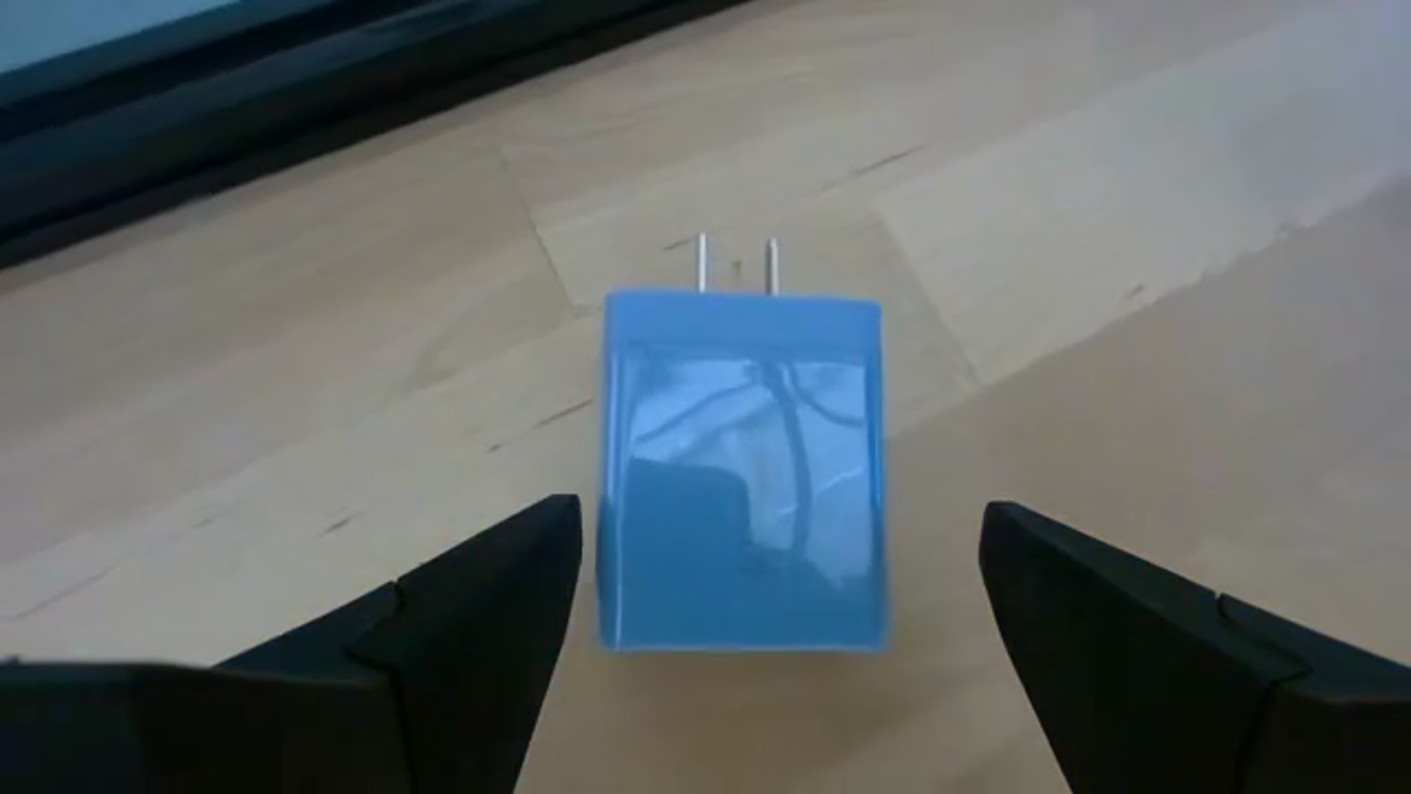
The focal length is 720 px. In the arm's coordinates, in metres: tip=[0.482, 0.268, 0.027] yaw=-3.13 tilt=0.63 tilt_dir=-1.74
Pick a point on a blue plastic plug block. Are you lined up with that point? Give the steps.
Blue plastic plug block: pixel (746, 468)
Going straight down, the gripper lands at: (778, 528)
Gap right in the image ~ -0.005 m
Gap up in the image ~ 0.008 m
Image right, in the arm's axes = (cos(yaw), sin(yaw)) = (cos(-3.13), sin(-3.13)) = (-1.000, -0.012)
Image up, in the arm's axes = (-sin(yaw), cos(yaw)) = (0.012, -1.000)
Move = gap right * image right + gap up * image up = -0.005 * (-1.000, -0.012) + 0.008 * (0.012, -1.000) = (0.005, -0.008) m
Goal = tip + move = (0.482, 0.268) + (0.005, -0.008) = (0.487, 0.260) m
Distance to move = sqrt(0.005**2 + (-0.008)**2) = 0.009 m
Lined up (within 0.02 m)? 0.009 < 0.02, so yes
